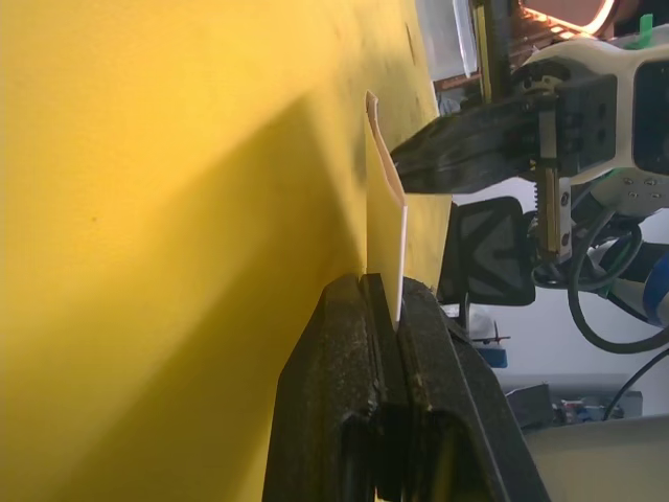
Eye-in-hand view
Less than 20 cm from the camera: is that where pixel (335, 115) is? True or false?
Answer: True.
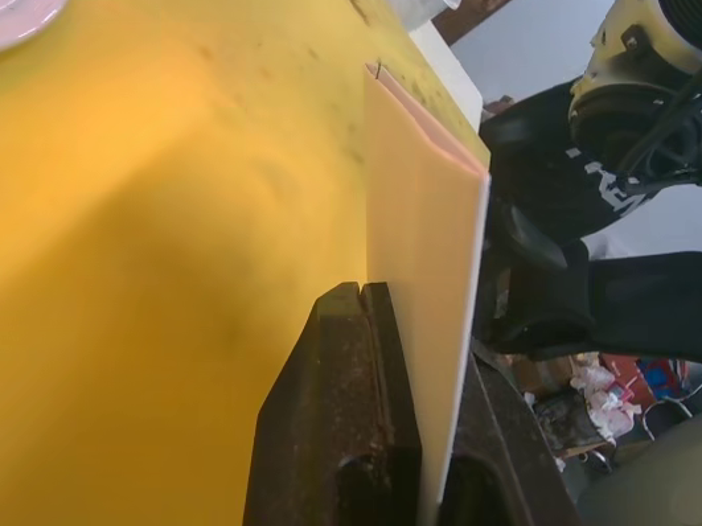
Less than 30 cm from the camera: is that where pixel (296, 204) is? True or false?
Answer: True.
